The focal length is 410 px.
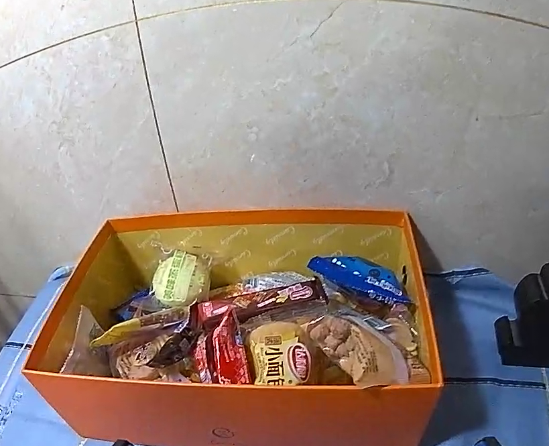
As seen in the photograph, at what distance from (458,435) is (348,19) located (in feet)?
1.250

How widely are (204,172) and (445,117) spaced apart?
0.822 feet

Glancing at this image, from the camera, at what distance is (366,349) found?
0.844 feet

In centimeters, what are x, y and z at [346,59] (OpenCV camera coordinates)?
(5.9, -14.8, 34.3)

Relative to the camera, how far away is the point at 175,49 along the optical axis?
14.44 inches

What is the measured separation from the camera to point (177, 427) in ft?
0.979

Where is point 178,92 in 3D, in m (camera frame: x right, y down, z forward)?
(-0.095, -0.134, 0.393)

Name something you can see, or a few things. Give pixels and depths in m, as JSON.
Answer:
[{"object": "orange box", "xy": [238, 413], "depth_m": 0.273}]

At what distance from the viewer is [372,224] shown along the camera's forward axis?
0.425 m

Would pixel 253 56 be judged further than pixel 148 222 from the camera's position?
No

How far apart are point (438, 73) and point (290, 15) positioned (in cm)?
13.6

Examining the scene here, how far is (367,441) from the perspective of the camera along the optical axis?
0.286 meters

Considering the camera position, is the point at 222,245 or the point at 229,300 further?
the point at 222,245

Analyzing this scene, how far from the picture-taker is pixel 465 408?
331 mm

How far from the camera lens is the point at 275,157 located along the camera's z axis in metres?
0.415

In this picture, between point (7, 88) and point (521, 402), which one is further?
point (7, 88)

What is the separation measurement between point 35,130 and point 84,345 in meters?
0.290

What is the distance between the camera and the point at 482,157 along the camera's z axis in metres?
0.359
